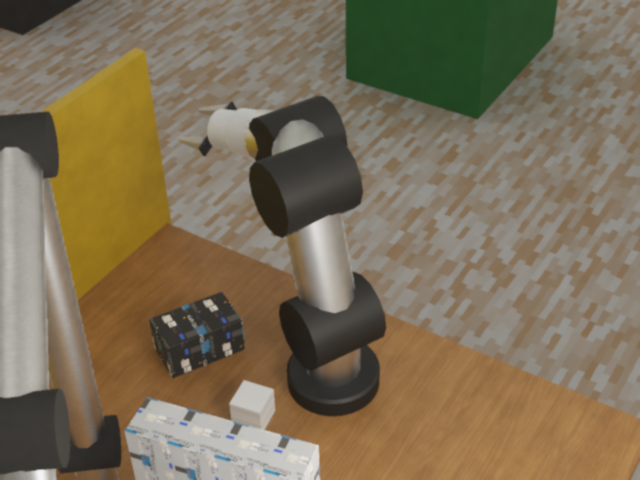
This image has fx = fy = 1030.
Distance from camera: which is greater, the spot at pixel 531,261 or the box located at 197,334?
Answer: spot at pixel 531,261
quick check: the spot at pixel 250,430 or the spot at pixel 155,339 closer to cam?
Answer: spot at pixel 250,430
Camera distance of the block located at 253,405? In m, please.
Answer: 1.43
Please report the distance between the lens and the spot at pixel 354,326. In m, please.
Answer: 1.39
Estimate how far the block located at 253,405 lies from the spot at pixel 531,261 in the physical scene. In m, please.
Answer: 1.53
